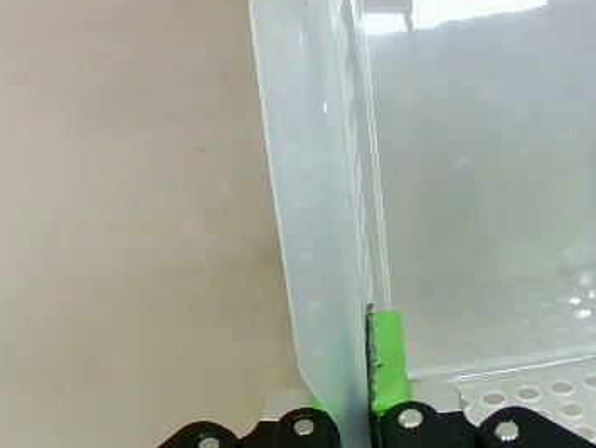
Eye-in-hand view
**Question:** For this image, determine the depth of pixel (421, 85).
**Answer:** Roughly 181 millimetres

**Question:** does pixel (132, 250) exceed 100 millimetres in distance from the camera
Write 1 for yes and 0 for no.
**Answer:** 1

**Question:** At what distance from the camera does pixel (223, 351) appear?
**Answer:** Roughly 229 millimetres

